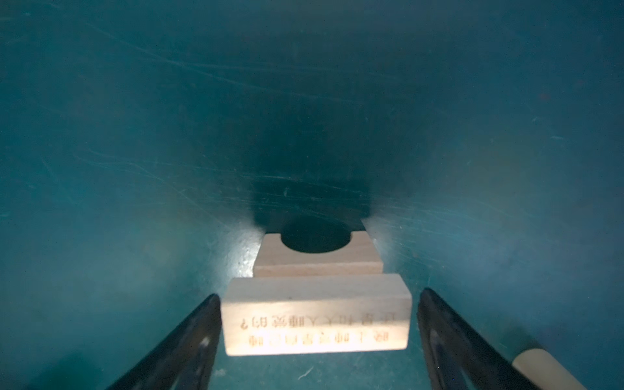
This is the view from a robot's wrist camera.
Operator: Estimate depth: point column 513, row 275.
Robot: Around 5.4 in.
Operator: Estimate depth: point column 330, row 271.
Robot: Around 3.8 in.
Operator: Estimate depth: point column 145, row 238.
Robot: Around 4.8 in.
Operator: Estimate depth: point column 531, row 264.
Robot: Around 5.3 in.
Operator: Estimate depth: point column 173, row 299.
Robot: Around 5.3 in.
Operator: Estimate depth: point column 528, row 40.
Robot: Around 4.1 in.
